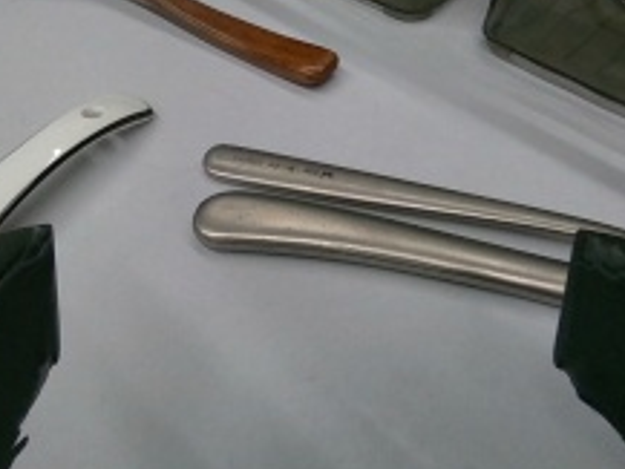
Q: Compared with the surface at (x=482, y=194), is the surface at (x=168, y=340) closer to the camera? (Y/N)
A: Y
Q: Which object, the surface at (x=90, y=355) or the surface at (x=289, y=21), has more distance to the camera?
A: surface at (x=289, y=21)
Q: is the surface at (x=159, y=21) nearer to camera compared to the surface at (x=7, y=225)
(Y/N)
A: N
